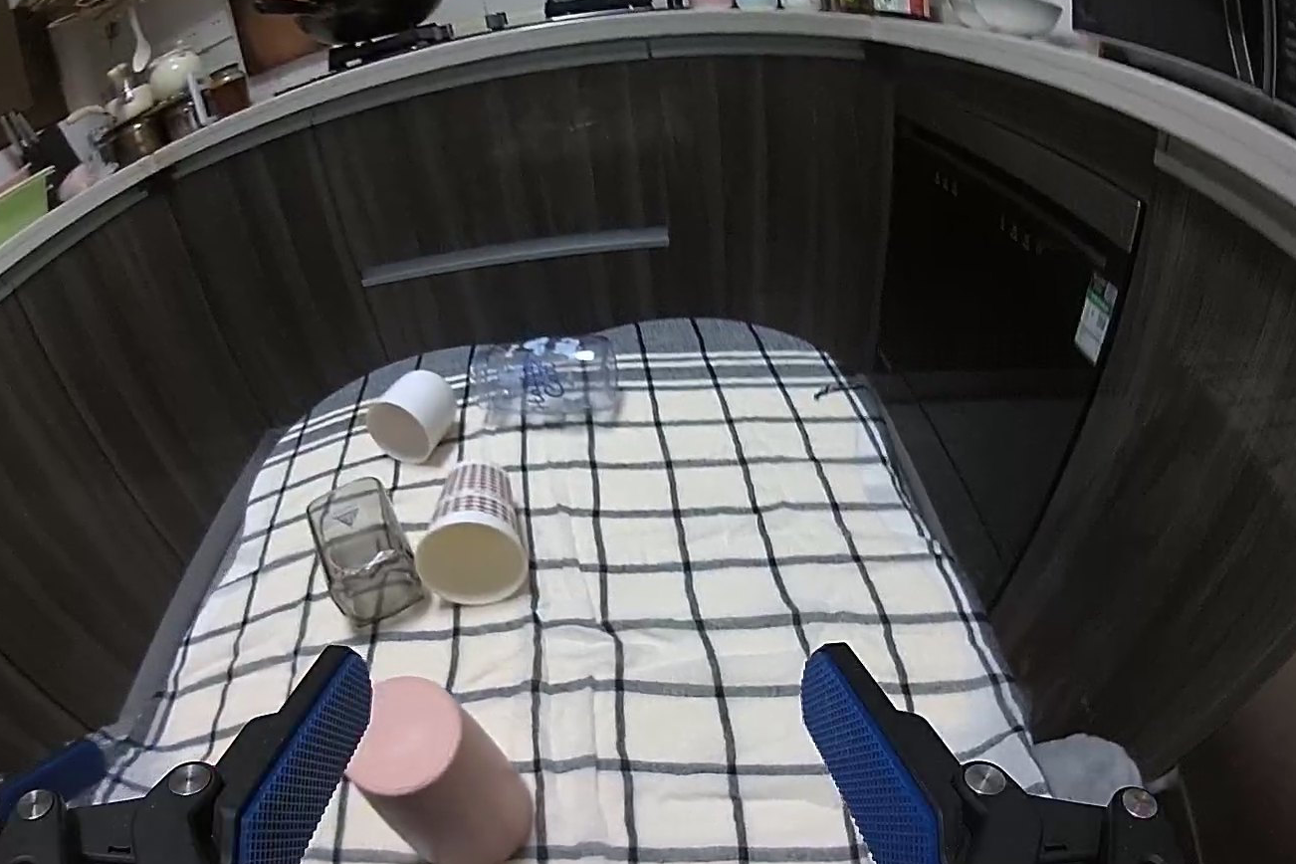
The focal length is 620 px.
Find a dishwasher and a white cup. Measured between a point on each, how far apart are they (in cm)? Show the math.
Dishwasher: at (1010, 244), depth ≈ 55.6 cm
White cup: at (407, 419), depth ≈ 50.8 cm
Gap across the image ≈ 69.3 cm
Depth gap = 55.6 − 50.8 = 4.8 cm
Total distance = √(gap across the image² + depth gap²) = √(69.3² + 4.8²) = 69.5 cm
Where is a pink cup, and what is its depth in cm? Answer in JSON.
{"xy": [429, 769], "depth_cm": 22.1}
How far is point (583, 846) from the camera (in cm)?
28.4
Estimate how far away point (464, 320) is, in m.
1.163
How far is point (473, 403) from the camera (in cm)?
60.2
